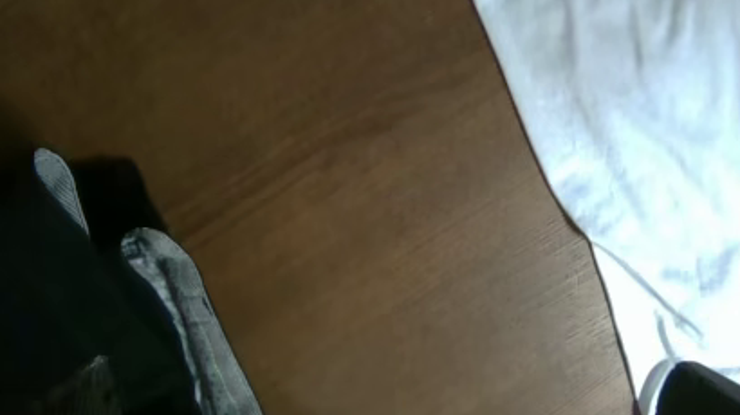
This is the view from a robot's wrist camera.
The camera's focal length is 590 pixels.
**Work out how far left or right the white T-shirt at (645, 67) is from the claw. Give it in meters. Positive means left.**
-0.157

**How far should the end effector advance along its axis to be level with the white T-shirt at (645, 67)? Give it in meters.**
0.284

